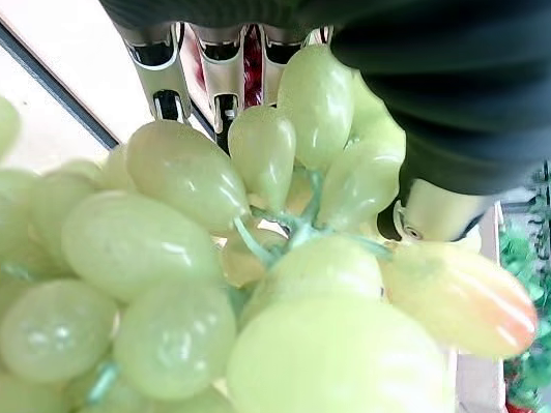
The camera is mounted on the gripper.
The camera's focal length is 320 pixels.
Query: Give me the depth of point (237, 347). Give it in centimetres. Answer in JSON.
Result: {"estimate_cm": 6.7}
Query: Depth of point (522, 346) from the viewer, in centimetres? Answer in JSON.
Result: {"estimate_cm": 7.9}
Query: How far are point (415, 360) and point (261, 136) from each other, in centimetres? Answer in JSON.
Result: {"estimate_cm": 6.1}
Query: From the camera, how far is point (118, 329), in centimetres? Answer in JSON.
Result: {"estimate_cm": 6.3}
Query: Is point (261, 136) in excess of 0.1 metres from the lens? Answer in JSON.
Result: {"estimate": false}
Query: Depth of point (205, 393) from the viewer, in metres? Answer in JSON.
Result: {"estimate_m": 0.068}
